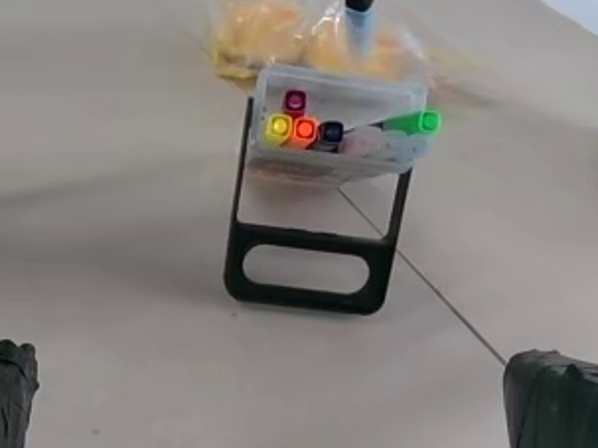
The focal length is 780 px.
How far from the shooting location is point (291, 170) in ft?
1.24

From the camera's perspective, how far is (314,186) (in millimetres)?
448

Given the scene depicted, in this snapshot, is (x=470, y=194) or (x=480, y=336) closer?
(x=480, y=336)

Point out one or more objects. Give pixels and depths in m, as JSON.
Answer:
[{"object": "pen holder", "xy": [308, 154], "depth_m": 0.342}]

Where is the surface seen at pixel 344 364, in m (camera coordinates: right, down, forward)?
(0.020, 0.062, 0.345)

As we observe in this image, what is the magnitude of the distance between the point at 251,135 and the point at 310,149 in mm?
26

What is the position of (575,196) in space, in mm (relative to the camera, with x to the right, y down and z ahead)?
(167, -15, 506)

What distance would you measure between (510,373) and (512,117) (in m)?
0.49

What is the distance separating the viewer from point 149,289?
35.4 centimetres

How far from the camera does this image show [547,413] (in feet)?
0.30

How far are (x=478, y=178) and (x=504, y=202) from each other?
2.6cm

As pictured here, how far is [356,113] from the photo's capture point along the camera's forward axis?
1.140 feet

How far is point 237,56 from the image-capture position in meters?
0.52

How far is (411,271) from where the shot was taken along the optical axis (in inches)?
16.05

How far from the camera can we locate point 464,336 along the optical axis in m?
0.38

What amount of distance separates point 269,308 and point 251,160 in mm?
68
